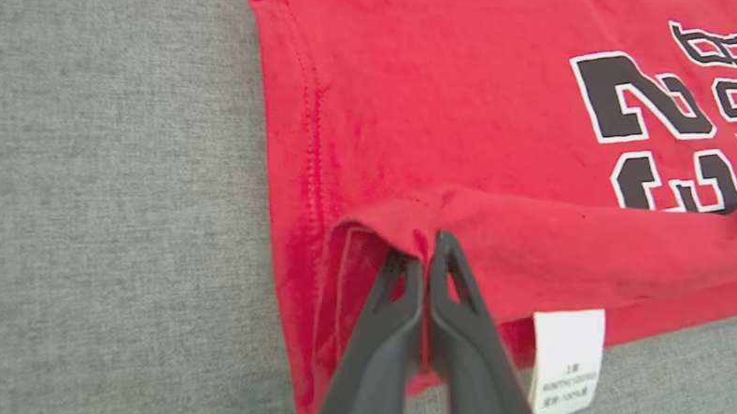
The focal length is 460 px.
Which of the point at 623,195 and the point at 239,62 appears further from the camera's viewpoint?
the point at 623,195

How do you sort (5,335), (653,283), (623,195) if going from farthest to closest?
(623,195)
(653,283)
(5,335)

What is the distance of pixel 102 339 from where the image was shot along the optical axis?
4.82 inches

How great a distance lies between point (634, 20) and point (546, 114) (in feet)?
0.32

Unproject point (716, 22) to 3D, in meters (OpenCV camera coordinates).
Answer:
(0.212, -0.113, 0.256)

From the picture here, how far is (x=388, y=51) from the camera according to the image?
7.05 inches

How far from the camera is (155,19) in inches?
6.15

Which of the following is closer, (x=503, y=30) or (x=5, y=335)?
(x=5, y=335)

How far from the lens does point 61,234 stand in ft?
0.42

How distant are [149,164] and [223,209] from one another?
2.5 cm

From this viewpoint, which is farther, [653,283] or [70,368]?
[653,283]

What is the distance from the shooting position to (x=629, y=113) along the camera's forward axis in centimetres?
20.5

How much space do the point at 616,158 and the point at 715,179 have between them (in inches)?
2.37

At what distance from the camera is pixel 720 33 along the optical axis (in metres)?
0.25

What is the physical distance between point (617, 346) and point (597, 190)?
0.212 ft

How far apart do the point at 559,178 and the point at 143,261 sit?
152 mm

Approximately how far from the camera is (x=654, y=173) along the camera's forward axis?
0.647 ft

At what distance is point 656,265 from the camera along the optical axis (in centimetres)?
15.2

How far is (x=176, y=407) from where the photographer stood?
0.12 metres

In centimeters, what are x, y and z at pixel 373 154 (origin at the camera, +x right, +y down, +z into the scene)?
(0.2, -1.9, 16.1)

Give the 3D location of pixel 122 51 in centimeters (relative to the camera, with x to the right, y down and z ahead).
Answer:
(-7.6, -4.9, 14.9)

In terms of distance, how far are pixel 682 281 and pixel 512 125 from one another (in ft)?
0.29

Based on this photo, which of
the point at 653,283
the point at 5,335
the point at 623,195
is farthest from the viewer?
the point at 623,195
